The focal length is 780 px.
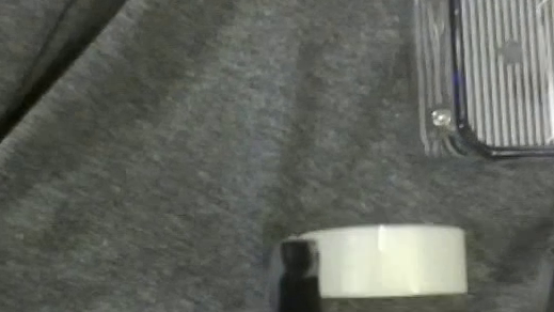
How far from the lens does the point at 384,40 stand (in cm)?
27.8

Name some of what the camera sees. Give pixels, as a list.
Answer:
- clear container (520, 65)

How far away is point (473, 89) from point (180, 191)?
0.109 meters

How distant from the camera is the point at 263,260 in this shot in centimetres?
26.5

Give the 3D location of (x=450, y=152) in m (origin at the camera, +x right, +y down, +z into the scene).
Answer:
(0.062, -0.001, 0.276)

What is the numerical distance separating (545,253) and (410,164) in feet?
0.194

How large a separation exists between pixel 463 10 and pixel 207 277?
13.1 cm

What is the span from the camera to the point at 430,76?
10.95 inches

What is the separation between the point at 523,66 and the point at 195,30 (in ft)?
0.385

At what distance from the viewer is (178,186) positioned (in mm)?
264

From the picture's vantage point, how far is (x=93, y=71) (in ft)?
0.831

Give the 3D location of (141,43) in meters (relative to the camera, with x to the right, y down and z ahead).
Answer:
(-0.044, -0.036, 0.257)

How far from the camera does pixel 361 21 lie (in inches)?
10.90

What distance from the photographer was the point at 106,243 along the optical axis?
259mm

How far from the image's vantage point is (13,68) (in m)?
0.242
